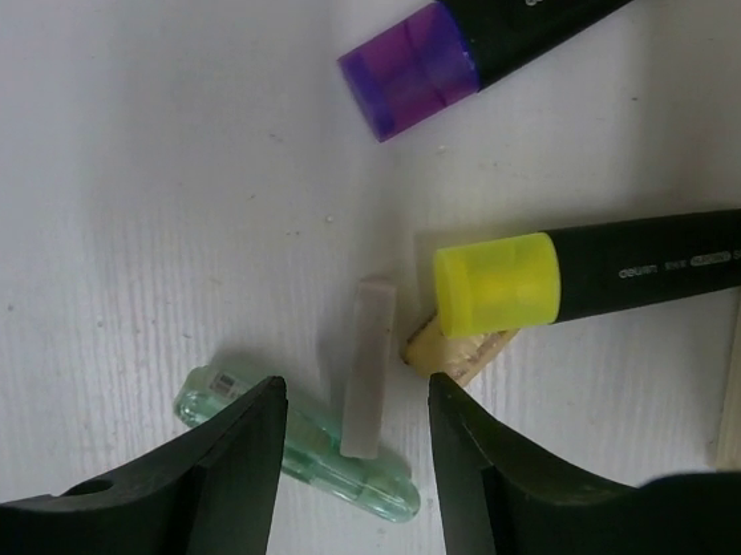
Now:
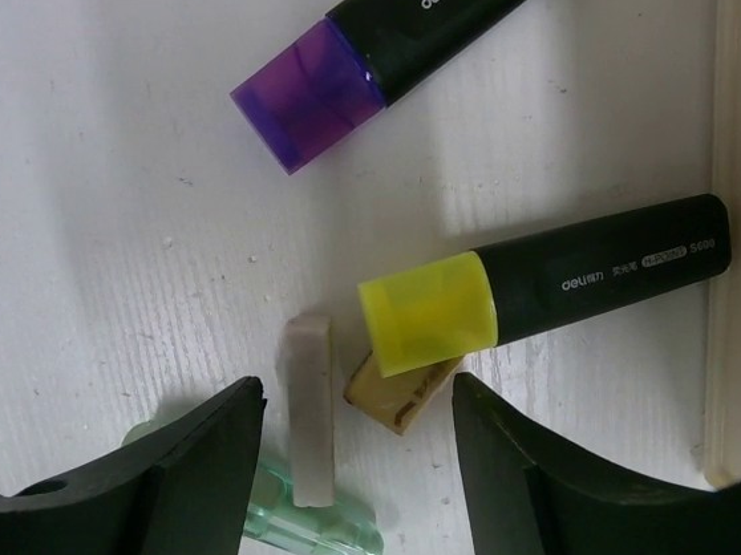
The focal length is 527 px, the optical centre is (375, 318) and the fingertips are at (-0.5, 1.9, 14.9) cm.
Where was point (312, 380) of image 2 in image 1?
[376, 335]
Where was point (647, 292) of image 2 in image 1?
[690, 290]
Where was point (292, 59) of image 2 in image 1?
[402, 34]
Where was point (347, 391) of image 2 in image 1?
[404, 352]
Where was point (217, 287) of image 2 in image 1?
[290, 242]
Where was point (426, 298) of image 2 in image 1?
[499, 269]
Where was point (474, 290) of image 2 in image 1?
[543, 267]
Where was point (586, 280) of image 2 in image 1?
[641, 271]
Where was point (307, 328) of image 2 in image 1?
[378, 286]
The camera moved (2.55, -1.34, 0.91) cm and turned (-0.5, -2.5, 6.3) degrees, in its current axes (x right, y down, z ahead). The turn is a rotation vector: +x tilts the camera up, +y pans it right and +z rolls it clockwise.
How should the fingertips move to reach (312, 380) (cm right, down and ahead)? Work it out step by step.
Match in image 1: (376, 335)
Lens distortion: small
Without the rotation = (376, 335) rotated by (0.5, 2.5, -6.3) degrees = (401, 329)
Disparity in x = 401 - 312 = 89 px
Pixels from centre = 401 - 375 = 26 px
Depth = (focal length * move right - pixels from centre * move ahead) / disparity = (527 * 2.55 - 26 * 0.91) / 89 = (1343.85 - 23.66) / 89 = 1320.19 / 89 = 14.8 cm
Right of the camera = (x - centre x) * depth / focal length = (312 - 375) * 14.8 / 527 = -1.8 cm
Down from the camera = (y - centre y) * depth / focal length = (380 - 318) * 14.8 / 527 = 1.7 cm
From the fingertips = (right, down, depth) - fingertips = (-1.8, 1.7, 14.8) - (-0.5, 1.9, 14.9) = (-1.3, -0.2, -0.1) cm
If I closed now, would that point be between the fingertips? yes
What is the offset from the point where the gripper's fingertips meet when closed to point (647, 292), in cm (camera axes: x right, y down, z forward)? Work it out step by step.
Match in image 1: (690, 290)
Lens distortion: small
Without the rotation = (690, 290) rotated by (0.5, 2.5, -6.3) degrees = (717, 248)
Disparity in x = 717 - 647 = 70 px
Pixels from centre = 717 - 375 = 342 px
Depth = (focal length * move right - pixels from centre * move ahead) / disparity = (527 * 2.55 - 342 * 0.91) / 70 = (1343.85 - 311.22) / 70 = 1032.63 / 70 = 14.8 cm
Right of the camera = (x - centre x) * depth / focal length = (647 - 375) * 14.8 / 527 = 7.6 cm
Down from the camera = (y - centre y) * depth / focal length = (292 - 318) * 14.8 / 527 = -0.7 cm
From the fingertips = (right, down, depth) - fingertips = (7.6, -0.7, 14.8) - (-0.5, 1.9, 14.9) = (8.1, -2.6, -0.1) cm
If I closed now, would that point be between the fingertips? no
